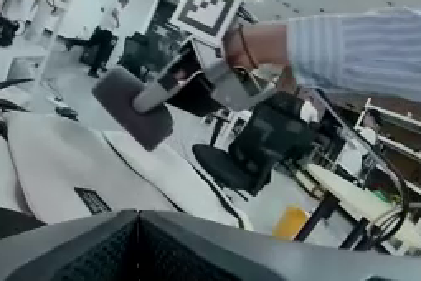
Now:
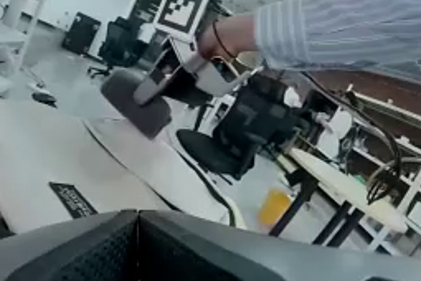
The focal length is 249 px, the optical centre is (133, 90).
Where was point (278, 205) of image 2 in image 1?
[294, 222]
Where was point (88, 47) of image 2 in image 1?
[105, 61]
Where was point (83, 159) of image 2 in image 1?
[103, 168]
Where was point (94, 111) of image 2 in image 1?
[111, 125]
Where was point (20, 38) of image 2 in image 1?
[40, 53]
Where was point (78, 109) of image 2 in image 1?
[97, 123]
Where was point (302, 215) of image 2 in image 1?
[320, 232]
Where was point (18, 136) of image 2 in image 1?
[46, 146]
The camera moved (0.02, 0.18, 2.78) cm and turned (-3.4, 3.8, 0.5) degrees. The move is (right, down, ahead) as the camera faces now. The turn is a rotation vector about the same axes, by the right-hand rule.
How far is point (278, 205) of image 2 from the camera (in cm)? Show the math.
Match in image 1: (294, 222)
Lens distortion: too large to triangulate
Estimated depth ≈ 190.4 cm
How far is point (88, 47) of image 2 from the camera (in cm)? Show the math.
Match in image 1: (105, 61)
Lens distortion: small
With the camera's turn undone = (105, 61) rotated by (3.4, -3.8, -0.5) degrees = (87, 46)
Shift in x = 87 − 88 = -1 px, too small to triangulate
Estimated depth ≈ 497.6 cm
